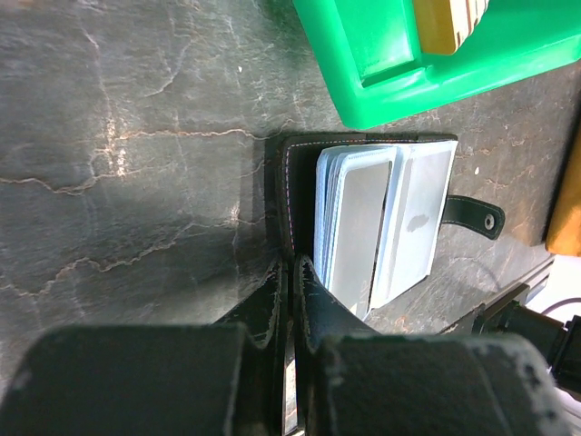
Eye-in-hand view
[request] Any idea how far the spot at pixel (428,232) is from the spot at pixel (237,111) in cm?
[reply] 15.5 cm
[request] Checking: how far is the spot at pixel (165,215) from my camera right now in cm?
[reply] 11.2 cm
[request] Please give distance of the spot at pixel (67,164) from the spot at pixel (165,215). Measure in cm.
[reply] 3.1 cm
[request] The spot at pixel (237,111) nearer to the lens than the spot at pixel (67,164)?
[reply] no
